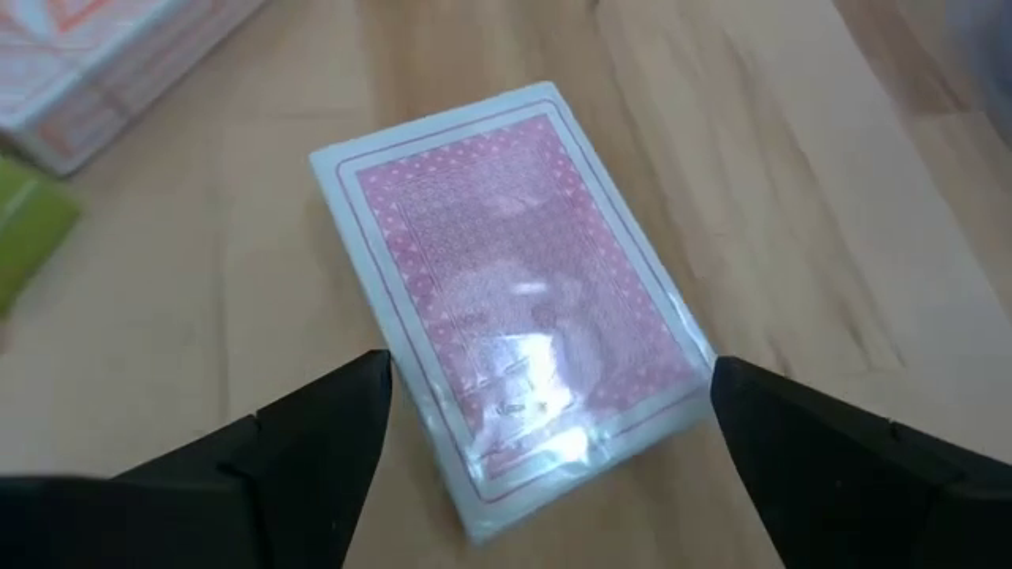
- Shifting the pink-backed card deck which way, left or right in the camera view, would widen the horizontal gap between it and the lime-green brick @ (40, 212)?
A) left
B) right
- B
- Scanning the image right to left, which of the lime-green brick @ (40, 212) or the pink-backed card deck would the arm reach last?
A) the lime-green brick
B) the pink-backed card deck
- A
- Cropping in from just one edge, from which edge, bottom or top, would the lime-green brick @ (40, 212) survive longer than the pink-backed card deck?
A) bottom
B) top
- A
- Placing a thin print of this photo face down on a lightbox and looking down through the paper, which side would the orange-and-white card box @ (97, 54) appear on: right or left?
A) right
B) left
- A
